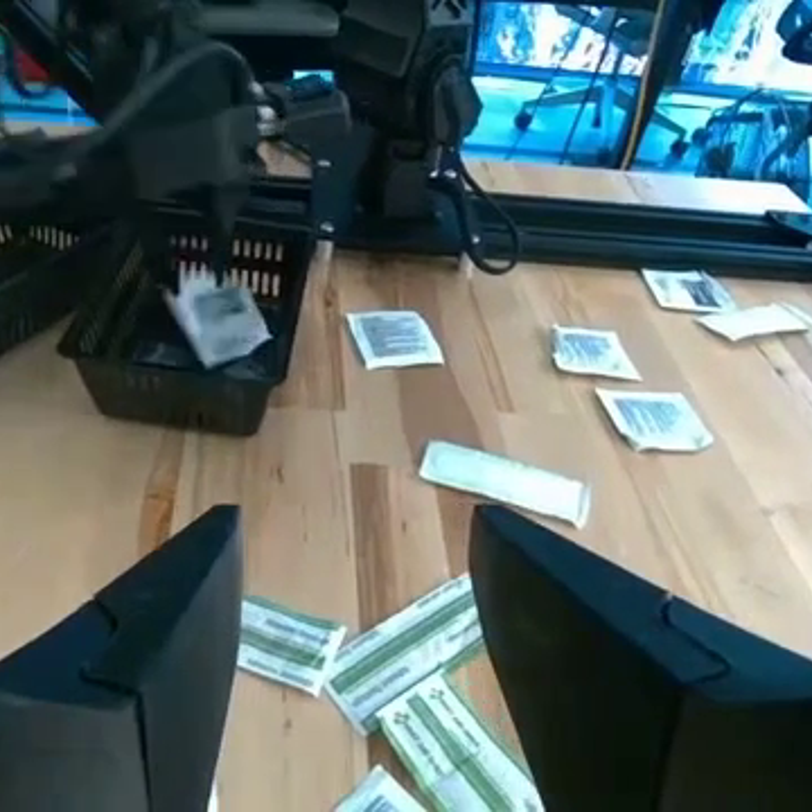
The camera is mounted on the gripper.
(1) Tool tip moves 50 centimetres along its heading. Still short of the packet afterwards?
Solution: no
(2) Is it a move to the right to line the TCP up with the packet?
Solution: no
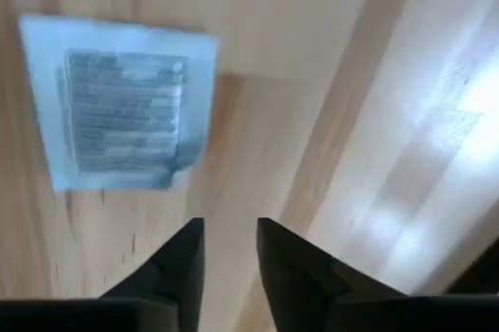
(3) Is it a move to the right to line the TCP up with the square packet?
Solution: no
